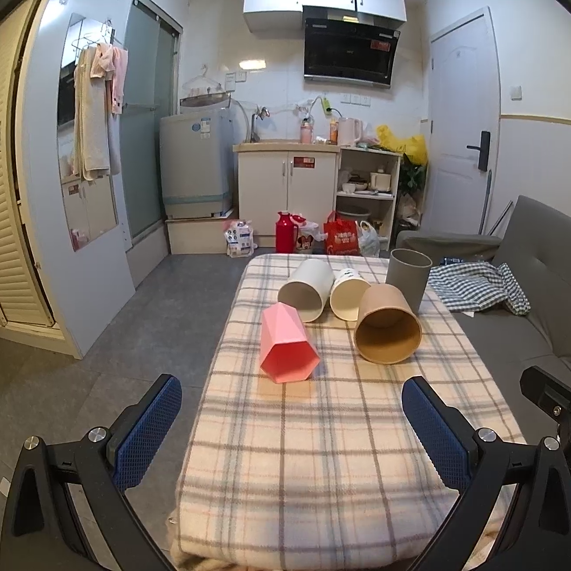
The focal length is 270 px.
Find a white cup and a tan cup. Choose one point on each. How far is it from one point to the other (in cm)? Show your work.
White cup: pixel (306, 290), depth ≈ 41.2 cm
Tan cup: pixel (387, 332), depth ≈ 39.5 cm
Offset across the image ≈ 14.0 cm
Depth offset = 41.2 - 39.5 = 1.7 cm
Total distance = sqrt(offset across the image^2 + depth offset^2) = sqrt(14.0^2 + 1.7^2) = 14.1 cm
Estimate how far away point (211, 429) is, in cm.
25.3
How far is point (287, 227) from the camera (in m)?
1.629
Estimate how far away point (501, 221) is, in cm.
104.8
